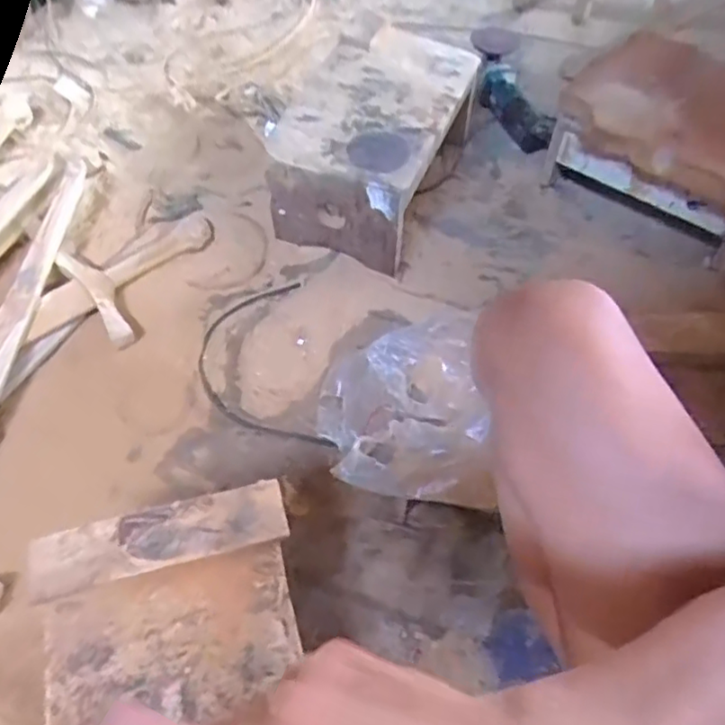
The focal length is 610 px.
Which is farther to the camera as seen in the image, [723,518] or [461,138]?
[461,138]

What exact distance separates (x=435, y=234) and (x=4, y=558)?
79.3 centimetres

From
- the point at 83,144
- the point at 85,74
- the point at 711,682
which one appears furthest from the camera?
the point at 85,74

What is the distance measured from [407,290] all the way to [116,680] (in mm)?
662

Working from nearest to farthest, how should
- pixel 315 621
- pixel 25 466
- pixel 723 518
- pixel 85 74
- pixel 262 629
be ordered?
1. pixel 723 518
2. pixel 262 629
3. pixel 315 621
4. pixel 25 466
5. pixel 85 74

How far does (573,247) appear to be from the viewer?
3.396 ft

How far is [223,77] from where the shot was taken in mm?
1339

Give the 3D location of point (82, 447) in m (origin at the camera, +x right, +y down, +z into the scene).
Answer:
(-0.375, 0.114, 0.809)

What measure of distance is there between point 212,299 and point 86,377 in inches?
8.92

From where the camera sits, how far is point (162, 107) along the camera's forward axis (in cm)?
119.9

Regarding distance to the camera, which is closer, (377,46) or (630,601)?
(630,601)

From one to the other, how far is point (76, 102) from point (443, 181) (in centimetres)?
79.2

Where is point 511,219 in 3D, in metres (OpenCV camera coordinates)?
(0.264, -0.253, 1.073)

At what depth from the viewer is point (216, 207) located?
1052mm

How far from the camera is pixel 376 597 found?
27.98 inches

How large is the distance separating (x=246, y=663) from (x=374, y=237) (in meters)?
0.625

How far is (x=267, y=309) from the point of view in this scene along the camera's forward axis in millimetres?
942

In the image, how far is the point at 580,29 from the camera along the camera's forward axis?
1.288 metres

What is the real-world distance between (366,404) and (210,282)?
0.341m

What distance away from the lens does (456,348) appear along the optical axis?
88.1cm

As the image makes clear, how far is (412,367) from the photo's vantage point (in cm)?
86.2

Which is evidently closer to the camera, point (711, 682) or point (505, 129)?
point (711, 682)

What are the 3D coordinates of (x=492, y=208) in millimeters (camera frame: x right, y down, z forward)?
(235, -279, 1096)
